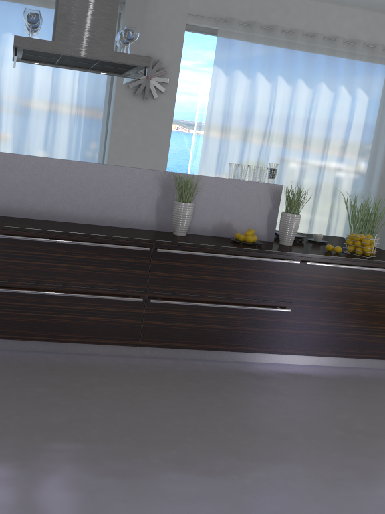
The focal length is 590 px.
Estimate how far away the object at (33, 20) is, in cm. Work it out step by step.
Edge pixels: (28, 7), (32, 37)
Physical span ≈ 21.7 cm
Span in the image = √((32 - 28)² + (37 - 7)²) = 30 px
Depth = focal length × physical span / span in the image = 590 × 21.7 / 30 = 426.8 cm
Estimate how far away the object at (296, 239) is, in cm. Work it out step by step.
Edge pixels: (275, 236), (303, 240)
Physical span ≈ 24.2 cm
Span in the image = √((303 - 275)² + (240 - 236)²) = 28 px
Depth = focal length × physical span / span in the image = 590 × 24.2 / 28 = 509.9 cm
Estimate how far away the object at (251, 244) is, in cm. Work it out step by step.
Edge pixels: (230, 240), (262, 244)
Physical span ≈ 24.0 cm
Span in the image = √((262 - 230)² + (244 - 240)²) = 32 px
Depth = focal length × physical span / span in the image = 590 × 24.0 / 32 = 442.5 cm
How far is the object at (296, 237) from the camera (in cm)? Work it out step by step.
Edge pixels: (274, 235), (303, 235)
Physical span ≈ 24.5 cm
Span in the image = 303 - 274 = 29 px
Depth = focal length × physical span / span in the image = 590 × 24.5 / 29 = 498.4 cm
